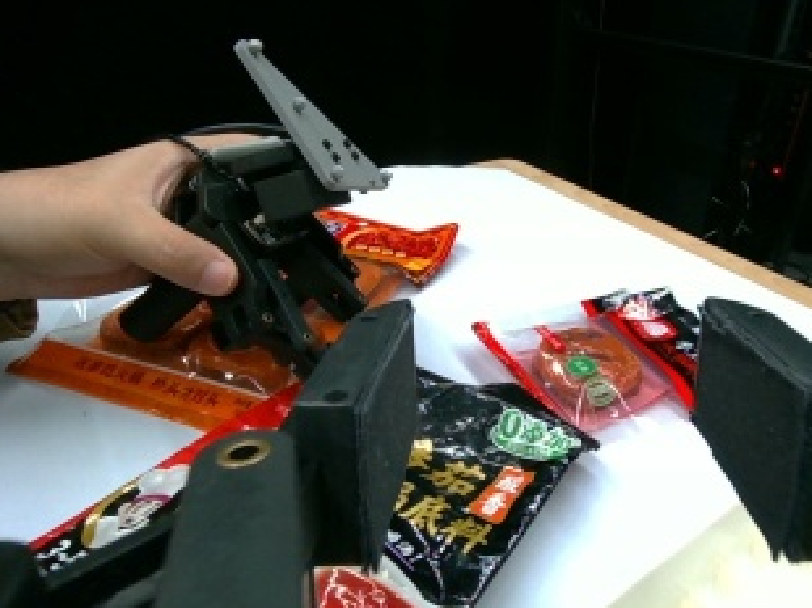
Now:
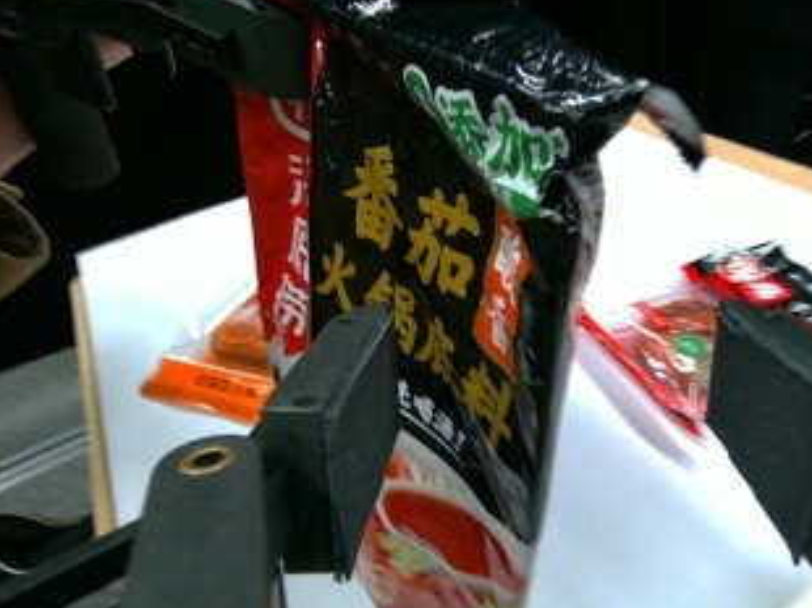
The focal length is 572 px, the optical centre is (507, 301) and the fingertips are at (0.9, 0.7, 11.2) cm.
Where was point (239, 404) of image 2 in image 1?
[122, 389]
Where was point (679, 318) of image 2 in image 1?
[573, 342]
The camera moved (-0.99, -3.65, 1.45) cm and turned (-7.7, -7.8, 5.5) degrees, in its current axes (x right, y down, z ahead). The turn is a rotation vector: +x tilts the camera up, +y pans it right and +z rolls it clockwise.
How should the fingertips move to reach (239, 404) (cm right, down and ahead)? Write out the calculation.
Match in image 1: (122, 389)
Lens distortion: small
Corrected for the turn = (122, 389) rotated by (7.7, 7.8, -5.5) degrees = (236, 337)
Parallax in y = 337 − 404 = -67 px
Pixels from centre = 337 − 301 = 36 px
Depth = (focal length × move down − pixels from centre × move ahead) ÷ parallax = (572 × (-3.65) − 36 × 1.45) ÷ (-67) = (-2087.8 − 52.2) ÷ (-67) = -2140 ÷ (-67) = 31.9 cm
Right of the camera = (x − centre x) × depth ÷ focal length = (239 − 507) × 31.9 ÷ 572 = -14.9 cm
Down from the camera = (y − centre y) × depth ÷ focal length = (404 − 301) × 31.9 ÷ 572 = 5.7 cm
From the fingertips = (right, down, depth) − fingertips = (-14.9, 5.7, 31.9) − (0.9, 0.7, 11.2) = (-15.8, 5.0, 20.7) cm
Between the fingers? no
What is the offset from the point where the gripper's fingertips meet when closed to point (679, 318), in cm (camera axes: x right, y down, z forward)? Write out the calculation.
Match in image 1: (573, 342)
Lens distortion: small
Corrected for the turn = (573, 342) rotated by (7.7, 7.8, -5.5) degrees = (654, 255)
Parallax in y = 255 − 318 = -63 px
Pixels from centre = 255 − 301 = -46 px
Depth = (focal length × move down − pixels from centre × move ahead) ÷ parallax = (572 × (-3.65) − (-46) × 1.45) ÷ (-63) = (-2087.8 − (-66.7)) ÷ (-63) = -2021.1 ÷ (-63) = 32.1 cm
Right of the camera = (x − centre x) × depth ÷ focal length = (679 − 507) × 32.1 ÷ 572 = 9.7 cm
Down from the camera = (y − centre y) × depth ÷ focal length = (318 − 301) × 32.1 ÷ 572 = 1.0 cm
From the fingertips = (right, down, depth) − fingertips = (9.7, 1.0, 32.1) − (0.9, 0.7, 11.2) = (8.8, 0.3, 20.9) cm
Between the fingers? no
